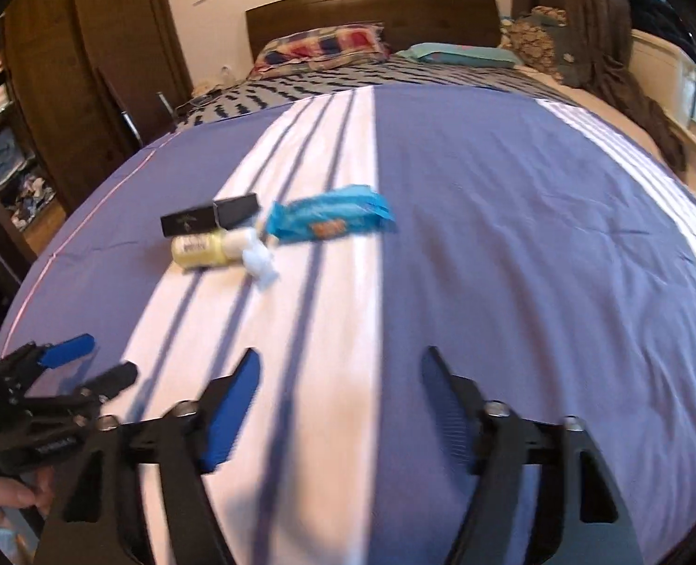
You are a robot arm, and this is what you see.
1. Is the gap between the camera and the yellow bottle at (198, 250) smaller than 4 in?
Nope.
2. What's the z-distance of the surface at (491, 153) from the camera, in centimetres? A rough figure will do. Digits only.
30
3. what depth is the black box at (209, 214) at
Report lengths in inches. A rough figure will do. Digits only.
8
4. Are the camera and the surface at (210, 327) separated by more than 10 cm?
Yep.
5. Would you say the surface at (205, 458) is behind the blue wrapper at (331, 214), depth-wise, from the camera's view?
Nope.
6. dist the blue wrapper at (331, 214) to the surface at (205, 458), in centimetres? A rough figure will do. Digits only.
19
